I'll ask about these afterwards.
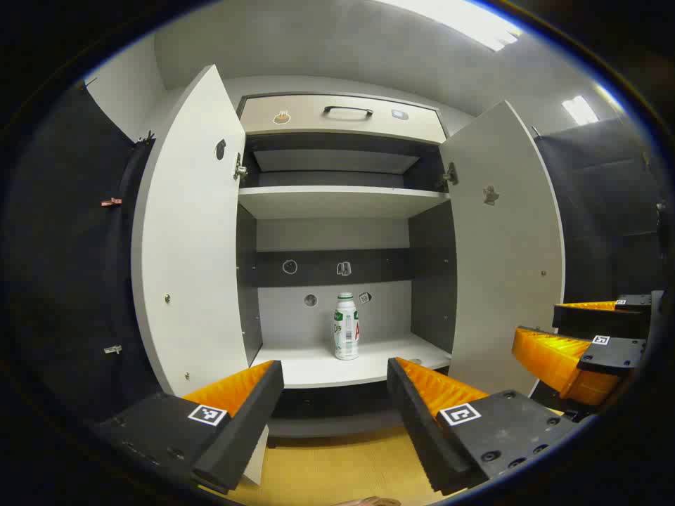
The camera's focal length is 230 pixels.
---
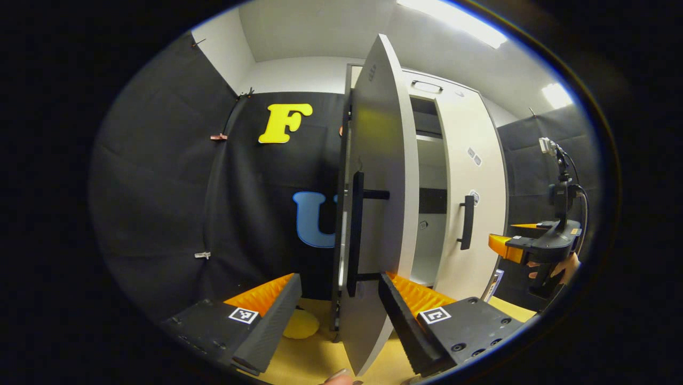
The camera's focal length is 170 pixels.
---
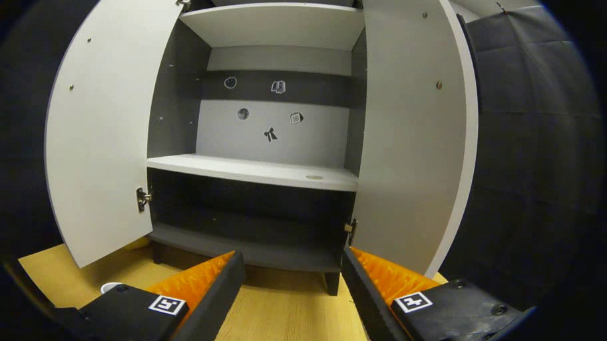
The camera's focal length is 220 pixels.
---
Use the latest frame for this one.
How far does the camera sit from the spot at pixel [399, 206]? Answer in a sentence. The camera is separated from the spot at pixel [399, 206] by 24.6 centimeters.
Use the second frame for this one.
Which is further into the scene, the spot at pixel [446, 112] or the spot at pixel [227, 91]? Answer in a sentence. Between the spot at pixel [446, 112] and the spot at pixel [227, 91], the one lying at greater depth is the spot at pixel [227, 91].
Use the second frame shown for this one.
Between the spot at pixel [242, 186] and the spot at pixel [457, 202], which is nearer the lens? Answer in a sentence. Comparing the spot at pixel [457, 202] with the spot at pixel [242, 186], the nearer to the camera is the spot at pixel [457, 202].
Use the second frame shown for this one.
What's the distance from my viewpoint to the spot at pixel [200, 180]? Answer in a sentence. The camera sees the spot at pixel [200, 180] at a depth of 67.5 centimeters.
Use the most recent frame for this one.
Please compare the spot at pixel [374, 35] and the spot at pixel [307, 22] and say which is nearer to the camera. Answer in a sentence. Weighing the spot at pixel [374, 35] against the spot at pixel [307, 22] for camera distance, the nearer is the spot at pixel [374, 35].
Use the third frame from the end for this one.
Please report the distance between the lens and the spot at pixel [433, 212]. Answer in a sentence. The spot at pixel [433, 212] is at a depth of 57.7 centimeters.
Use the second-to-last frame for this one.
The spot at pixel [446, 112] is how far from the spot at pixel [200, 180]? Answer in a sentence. A string stretched from the spot at pixel [200, 180] to the spot at pixel [446, 112] would measure 109.4 centimeters.
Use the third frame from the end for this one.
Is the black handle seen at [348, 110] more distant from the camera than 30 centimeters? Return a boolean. true
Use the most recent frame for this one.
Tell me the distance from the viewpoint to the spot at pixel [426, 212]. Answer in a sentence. Seen from the camera, the spot at pixel [426, 212] lies at a depth of 18.7 centimeters.
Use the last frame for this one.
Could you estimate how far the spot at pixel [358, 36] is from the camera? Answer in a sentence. The image puts the spot at pixel [358, 36] at a depth of 48.2 centimeters.
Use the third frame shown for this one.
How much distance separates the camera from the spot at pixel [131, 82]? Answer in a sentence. The image puts the spot at pixel [131, 82] at a depth of 28.4 centimeters.
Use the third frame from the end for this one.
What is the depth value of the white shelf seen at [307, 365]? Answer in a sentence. In camera coordinates, the white shelf seen at [307, 365] has a depth of 49.8 centimeters.
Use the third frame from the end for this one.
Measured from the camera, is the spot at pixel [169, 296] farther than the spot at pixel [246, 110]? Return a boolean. false
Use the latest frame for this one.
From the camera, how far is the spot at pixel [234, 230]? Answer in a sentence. Relative to the camera, the spot at pixel [234, 230] sits at a depth of 56.6 centimeters.
